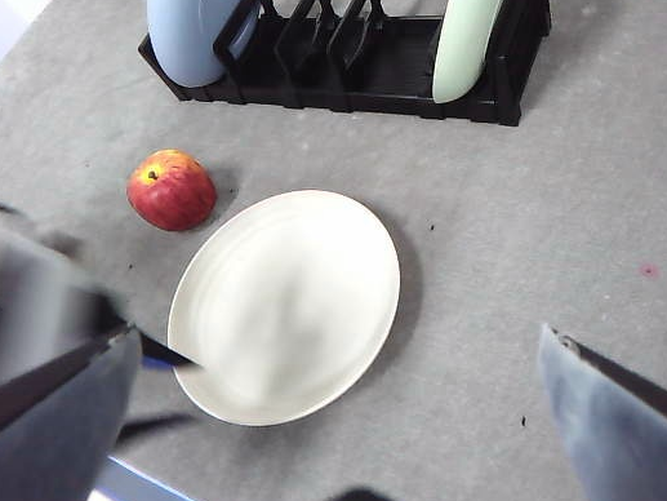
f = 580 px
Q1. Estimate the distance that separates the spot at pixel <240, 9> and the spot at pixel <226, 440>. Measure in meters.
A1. 0.422 m

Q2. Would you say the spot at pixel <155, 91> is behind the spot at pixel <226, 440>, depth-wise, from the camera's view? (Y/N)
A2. Y

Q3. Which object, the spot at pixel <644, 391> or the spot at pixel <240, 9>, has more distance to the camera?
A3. the spot at pixel <240, 9>

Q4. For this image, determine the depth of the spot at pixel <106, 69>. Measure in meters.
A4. 0.778 m

